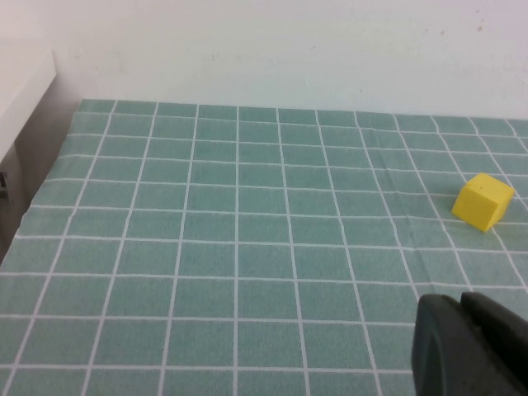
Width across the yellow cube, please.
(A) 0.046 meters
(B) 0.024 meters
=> A
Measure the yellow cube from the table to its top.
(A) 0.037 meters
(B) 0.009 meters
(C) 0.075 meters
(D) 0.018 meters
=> A
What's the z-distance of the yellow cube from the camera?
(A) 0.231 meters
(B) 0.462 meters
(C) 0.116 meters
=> B
